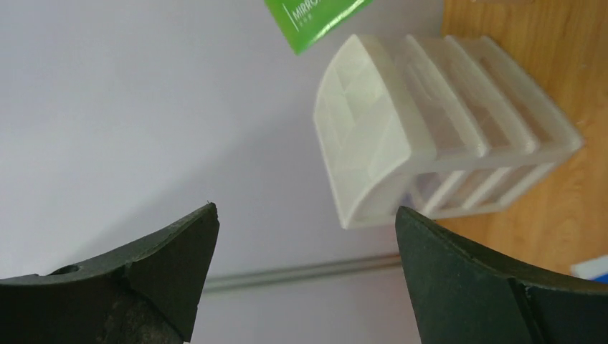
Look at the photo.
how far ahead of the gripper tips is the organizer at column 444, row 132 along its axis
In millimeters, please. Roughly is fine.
179
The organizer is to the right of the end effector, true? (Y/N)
Y.
